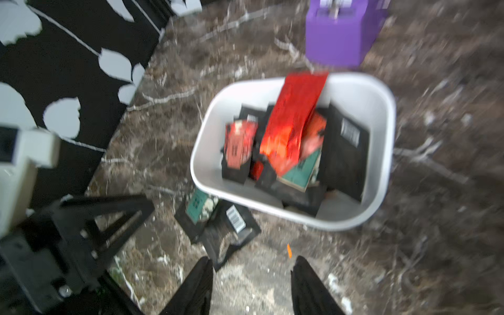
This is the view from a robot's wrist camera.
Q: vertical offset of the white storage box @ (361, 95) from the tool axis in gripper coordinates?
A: It's 6.0 cm up.
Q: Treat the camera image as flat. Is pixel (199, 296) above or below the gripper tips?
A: Pixel (199, 296) appears below the gripper tips in the camera image.
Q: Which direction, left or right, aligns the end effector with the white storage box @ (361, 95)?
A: Pretty sure it's right.
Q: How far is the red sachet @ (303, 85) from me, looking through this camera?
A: Its depth is about 21.9 cm.
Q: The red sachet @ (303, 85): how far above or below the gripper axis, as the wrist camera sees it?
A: You need 6.8 cm up.
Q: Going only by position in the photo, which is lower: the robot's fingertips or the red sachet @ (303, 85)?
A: The robot's fingertips are lower in the photo.
